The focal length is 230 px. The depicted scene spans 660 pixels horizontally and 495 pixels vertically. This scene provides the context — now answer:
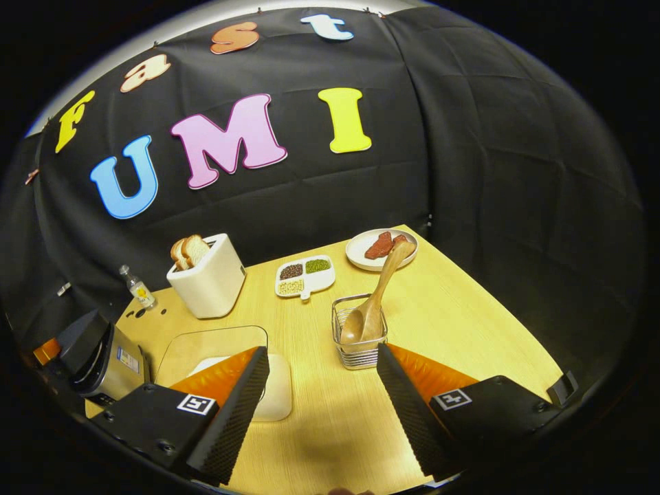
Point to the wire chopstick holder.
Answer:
(359, 337)

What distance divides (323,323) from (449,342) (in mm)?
249

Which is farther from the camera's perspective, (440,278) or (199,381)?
(440,278)

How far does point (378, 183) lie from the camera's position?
2.785 ft

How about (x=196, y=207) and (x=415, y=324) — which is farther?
(x=196, y=207)

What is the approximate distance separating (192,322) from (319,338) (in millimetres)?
371

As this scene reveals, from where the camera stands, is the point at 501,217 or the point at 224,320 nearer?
the point at 224,320

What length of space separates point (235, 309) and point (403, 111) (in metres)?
1.041

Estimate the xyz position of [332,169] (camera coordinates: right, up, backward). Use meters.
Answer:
(0.011, 0.326, -0.772)

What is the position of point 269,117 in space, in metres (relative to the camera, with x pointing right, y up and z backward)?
(-0.200, 0.512, -0.625)

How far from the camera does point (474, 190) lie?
2.354ft

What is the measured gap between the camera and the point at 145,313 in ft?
1.838

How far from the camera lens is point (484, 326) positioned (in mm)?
309

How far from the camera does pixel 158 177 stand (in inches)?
22.75

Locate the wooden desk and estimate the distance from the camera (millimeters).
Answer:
(463,330), 320 millimeters

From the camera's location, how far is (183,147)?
1.873 feet

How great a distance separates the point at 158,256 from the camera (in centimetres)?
68.8

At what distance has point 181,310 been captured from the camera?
1.806 ft

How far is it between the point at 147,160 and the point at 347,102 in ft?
2.572
